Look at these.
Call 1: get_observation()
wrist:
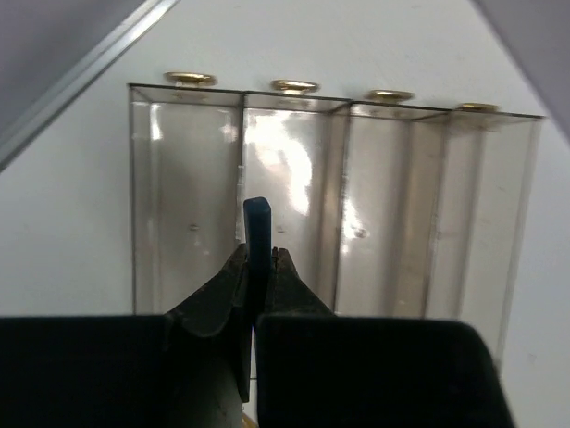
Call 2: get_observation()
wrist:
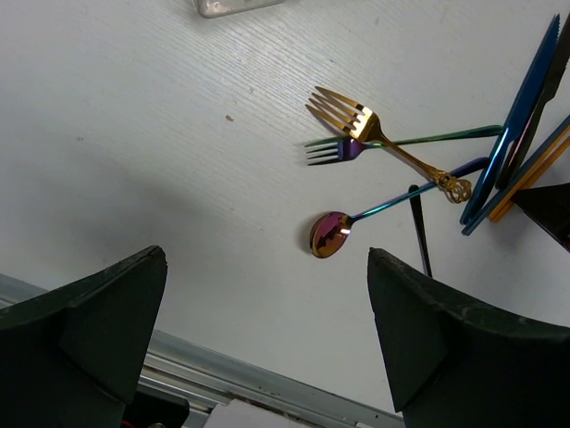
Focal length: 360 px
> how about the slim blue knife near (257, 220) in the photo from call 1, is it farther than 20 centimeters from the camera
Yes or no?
No
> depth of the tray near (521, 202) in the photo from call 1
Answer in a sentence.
The picture puts the tray near (521, 202) in the photo from call 1 at a depth of 37.6 centimeters.
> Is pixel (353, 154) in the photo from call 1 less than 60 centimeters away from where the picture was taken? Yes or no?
Yes
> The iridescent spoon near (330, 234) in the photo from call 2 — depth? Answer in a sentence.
The distance from the camera to the iridescent spoon near (330, 234) in the photo from call 2 is 33.5 centimeters.
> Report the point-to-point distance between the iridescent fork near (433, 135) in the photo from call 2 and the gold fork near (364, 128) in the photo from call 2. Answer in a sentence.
The straight-line distance between the iridescent fork near (433, 135) in the photo from call 2 and the gold fork near (364, 128) in the photo from call 2 is 7.9 centimeters.
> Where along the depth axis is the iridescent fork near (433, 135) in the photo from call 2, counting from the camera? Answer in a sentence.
The picture puts the iridescent fork near (433, 135) in the photo from call 2 at a depth of 35.4 centimeters.
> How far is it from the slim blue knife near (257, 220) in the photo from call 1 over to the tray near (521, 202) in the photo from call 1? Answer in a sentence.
The straight-line distance between the slim blue knife near (257, 220) in the photo from call 1 and the tray near (521, 202) in the photo from call 1 is 37.2 centimeters.
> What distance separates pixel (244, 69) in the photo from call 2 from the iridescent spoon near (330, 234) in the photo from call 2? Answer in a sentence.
The actual distance between pixel (244, 69) in the photo from call 2 and the iridescent spoon near (330, 234) in the photo from call 2 is close to 16.1 centimeters.
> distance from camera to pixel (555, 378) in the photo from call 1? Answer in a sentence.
The z-distance from the camera to pixel (555, 378) in the photo from call 1 is 41.8 centimeters.
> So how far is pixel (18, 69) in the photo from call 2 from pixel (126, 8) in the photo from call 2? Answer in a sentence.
The distance separating pixel (18, 69) in the photo from call 2 and pixel (126, 8) in the photo from call 2 is roughly 9.2 centimeters.
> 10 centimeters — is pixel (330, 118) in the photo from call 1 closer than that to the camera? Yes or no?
No
